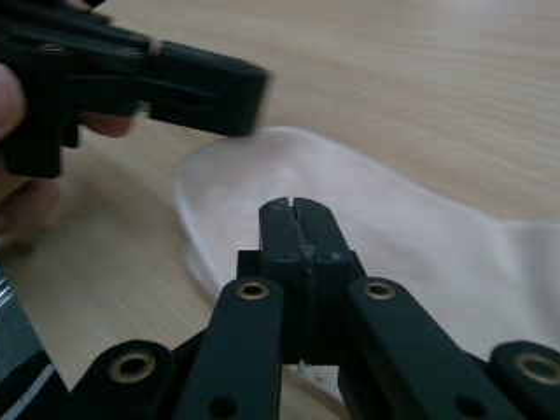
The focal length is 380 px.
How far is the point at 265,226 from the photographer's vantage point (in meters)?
0.091

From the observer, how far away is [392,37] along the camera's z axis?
22.7 centimetres

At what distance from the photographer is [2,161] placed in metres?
0.137

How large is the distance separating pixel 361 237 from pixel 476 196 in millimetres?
49

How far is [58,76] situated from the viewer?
0.106m

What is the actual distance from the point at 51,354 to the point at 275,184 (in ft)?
0.389

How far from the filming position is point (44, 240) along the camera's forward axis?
192mm

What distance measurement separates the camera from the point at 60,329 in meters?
0.158

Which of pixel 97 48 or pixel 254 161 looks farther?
pixel 254 161

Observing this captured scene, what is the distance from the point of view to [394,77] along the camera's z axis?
0.206 m

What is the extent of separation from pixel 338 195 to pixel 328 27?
0.467 ft

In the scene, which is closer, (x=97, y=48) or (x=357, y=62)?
(x=97, y=48)

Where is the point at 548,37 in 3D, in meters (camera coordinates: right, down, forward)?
(0.136, -0.087, 0.198)

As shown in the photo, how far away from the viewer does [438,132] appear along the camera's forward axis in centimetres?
17.7

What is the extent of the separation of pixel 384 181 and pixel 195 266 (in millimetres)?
89

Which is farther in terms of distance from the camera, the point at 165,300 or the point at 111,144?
the point at 111,144

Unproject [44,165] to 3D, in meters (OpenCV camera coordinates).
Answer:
(-0.080, -0.015, 0.125)

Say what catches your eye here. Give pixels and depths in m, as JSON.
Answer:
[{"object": "sock", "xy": [436, 254], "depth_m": 0.142}]
